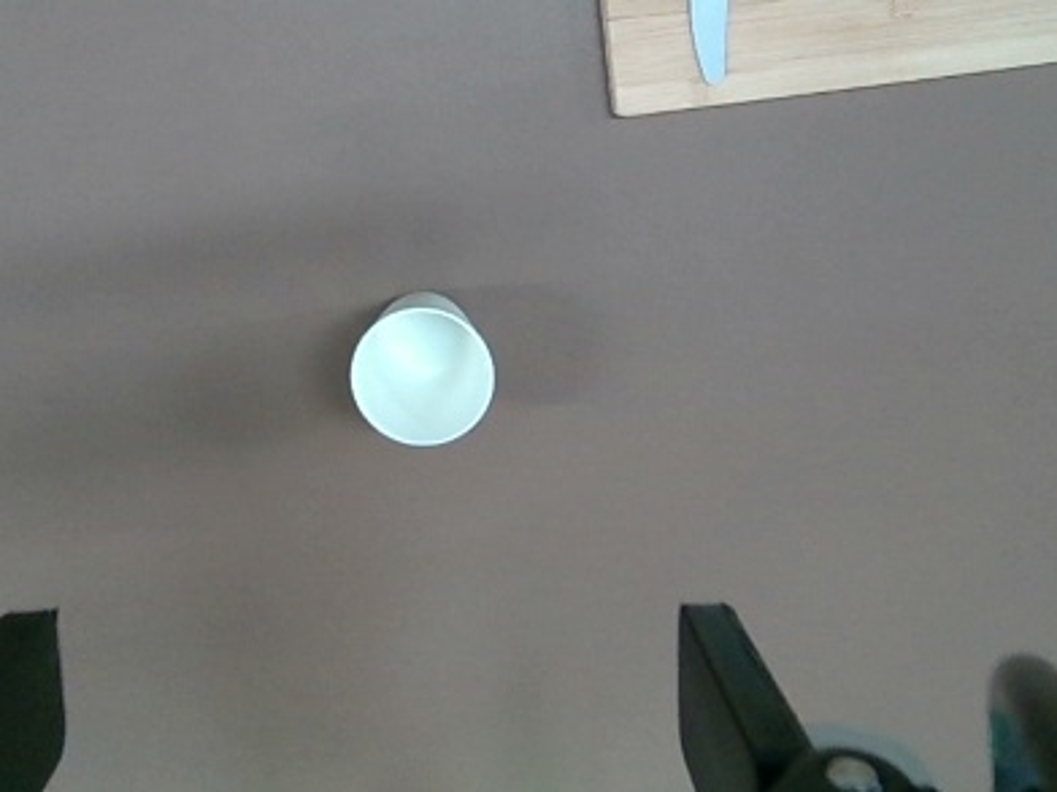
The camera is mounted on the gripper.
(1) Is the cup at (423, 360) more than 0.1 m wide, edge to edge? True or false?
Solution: False.
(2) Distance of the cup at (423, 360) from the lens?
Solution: 22.4 in.
